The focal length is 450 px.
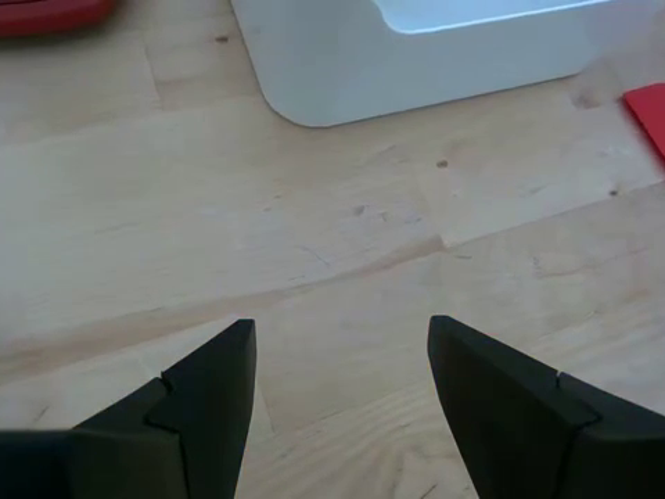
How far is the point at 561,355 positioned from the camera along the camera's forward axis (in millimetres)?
189

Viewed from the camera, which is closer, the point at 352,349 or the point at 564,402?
the point at 564,402

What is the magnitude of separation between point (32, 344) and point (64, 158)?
0.075 metres

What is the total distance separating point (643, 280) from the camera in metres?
0.208

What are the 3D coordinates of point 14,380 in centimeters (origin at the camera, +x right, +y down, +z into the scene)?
(-11.0, 4.5, 14.5)

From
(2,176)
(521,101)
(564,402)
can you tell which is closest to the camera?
(564,402)

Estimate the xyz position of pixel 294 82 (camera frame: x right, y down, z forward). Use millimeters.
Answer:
(-15, -64, 173)

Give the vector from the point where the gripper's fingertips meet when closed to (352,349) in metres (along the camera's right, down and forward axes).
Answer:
(0.006, 0.018, 0.063)

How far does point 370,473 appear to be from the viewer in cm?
15.9

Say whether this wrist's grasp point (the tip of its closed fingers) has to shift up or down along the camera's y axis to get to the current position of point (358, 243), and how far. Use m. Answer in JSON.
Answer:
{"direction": "up", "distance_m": 0.023}

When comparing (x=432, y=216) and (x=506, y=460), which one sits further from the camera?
(x=432, y=216)

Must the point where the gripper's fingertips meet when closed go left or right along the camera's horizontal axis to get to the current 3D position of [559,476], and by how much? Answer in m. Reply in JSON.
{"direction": "right", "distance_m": 0.030}

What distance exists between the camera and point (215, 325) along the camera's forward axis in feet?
0.542

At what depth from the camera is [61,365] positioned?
0.492 feet

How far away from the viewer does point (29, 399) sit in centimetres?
14.5

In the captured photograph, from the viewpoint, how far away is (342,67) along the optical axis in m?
0.160

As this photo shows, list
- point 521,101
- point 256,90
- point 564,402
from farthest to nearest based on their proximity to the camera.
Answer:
point 521,101 → point 256,90 → point 564,402

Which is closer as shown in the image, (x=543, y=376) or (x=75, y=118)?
(x=543, y=376)

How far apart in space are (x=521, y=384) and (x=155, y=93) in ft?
0.606

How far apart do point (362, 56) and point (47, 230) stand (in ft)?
0.439

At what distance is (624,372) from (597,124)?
121mm

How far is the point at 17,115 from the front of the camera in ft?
0.579

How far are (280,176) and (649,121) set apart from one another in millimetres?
190

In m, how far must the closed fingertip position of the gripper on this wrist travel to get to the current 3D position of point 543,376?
0.047

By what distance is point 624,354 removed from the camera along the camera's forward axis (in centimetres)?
19.4

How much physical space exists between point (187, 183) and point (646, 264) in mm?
205

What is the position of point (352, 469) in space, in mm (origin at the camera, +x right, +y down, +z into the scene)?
(7, 78, 159)
